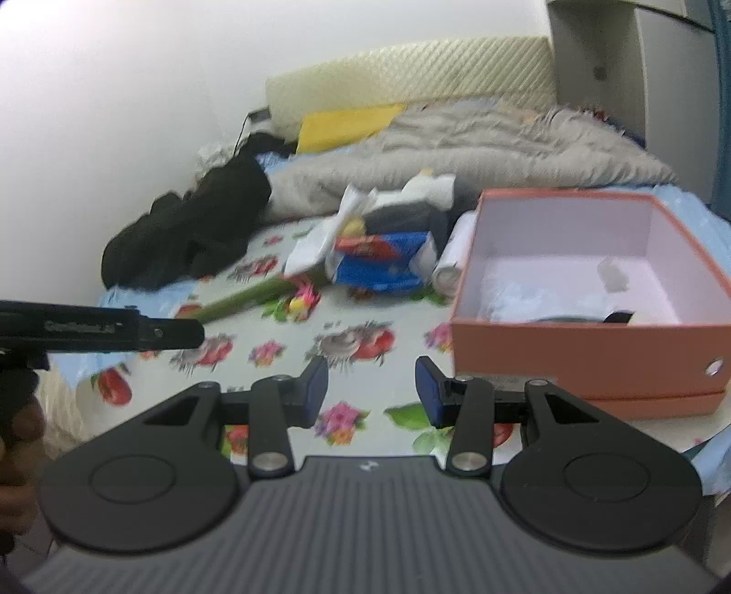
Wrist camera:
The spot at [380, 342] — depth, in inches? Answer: Roughly 17.3 inches
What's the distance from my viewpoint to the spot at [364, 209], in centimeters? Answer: Roughly 53.4 centimeters
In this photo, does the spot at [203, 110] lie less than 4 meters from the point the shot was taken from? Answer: Yes
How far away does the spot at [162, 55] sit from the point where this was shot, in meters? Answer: Roughly 1.419 meters
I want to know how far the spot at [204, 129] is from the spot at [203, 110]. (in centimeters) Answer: Roughly 14.1 centimeters
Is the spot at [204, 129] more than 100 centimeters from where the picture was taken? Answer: Yes
